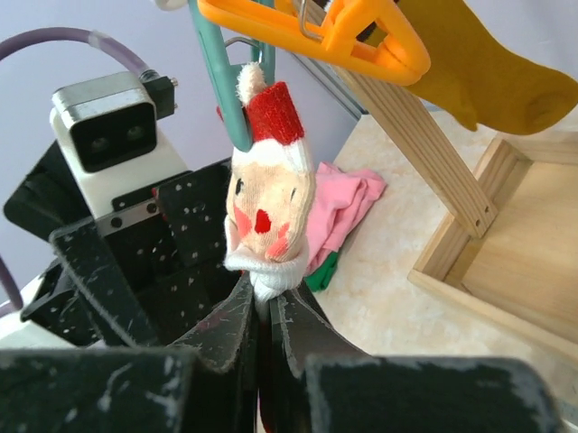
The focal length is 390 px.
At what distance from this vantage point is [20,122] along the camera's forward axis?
644 millimetres

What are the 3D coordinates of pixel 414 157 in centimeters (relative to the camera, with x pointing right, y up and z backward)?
(13.6, 6.4, -42.5)

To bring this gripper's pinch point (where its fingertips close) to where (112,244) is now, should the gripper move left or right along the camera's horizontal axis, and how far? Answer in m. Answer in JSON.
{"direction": "left", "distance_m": 0.088}

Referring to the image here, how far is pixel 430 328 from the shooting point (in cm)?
50.7

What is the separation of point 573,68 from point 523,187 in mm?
164

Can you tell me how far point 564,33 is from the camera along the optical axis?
475 mm

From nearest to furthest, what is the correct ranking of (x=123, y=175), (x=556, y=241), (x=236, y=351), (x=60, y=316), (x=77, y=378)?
(x=77, y=378) → (x=236, y=351) → (x=123, y=175) → (x=60, y=316) → (x=556, y=241)

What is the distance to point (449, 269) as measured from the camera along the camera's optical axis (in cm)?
51.6

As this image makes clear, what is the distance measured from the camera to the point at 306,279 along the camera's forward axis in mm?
704

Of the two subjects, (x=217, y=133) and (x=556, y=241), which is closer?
(x=556, y=241)

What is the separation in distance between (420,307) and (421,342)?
4.9cm

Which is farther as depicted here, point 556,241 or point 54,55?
point 54,55

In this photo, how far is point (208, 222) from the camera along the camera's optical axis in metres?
0.225

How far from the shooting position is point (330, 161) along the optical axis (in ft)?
3.097

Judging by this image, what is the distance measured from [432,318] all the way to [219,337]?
19.24 inches

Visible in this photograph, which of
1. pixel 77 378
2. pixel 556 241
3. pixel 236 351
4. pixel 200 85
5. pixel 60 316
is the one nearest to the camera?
pixel 77 378

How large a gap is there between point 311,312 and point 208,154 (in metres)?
0.743

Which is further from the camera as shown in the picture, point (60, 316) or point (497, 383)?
point (60, 316)

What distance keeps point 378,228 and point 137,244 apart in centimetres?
51.4

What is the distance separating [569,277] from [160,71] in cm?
70.9

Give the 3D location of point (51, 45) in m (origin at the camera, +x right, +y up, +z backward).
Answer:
(-0.400, 0.287, -0.640)

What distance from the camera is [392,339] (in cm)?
53.9

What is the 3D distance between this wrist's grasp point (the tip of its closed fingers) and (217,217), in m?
0.087

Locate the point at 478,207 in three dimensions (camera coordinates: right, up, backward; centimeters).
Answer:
(23.8, 1.2, -49.6)

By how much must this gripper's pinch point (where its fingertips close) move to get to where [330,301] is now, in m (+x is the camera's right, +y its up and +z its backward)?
(0.079, -0.123, -0.516)

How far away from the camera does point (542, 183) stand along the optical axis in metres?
0.496

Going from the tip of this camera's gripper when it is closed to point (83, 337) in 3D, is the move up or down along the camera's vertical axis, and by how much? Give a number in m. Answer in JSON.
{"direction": "down", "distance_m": 0.076}
